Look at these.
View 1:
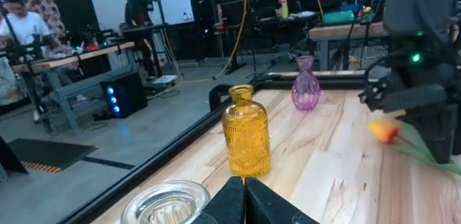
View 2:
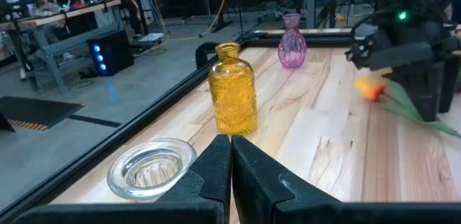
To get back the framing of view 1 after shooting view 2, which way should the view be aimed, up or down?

Up.

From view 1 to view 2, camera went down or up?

Down.

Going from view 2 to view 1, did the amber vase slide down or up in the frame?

Down.

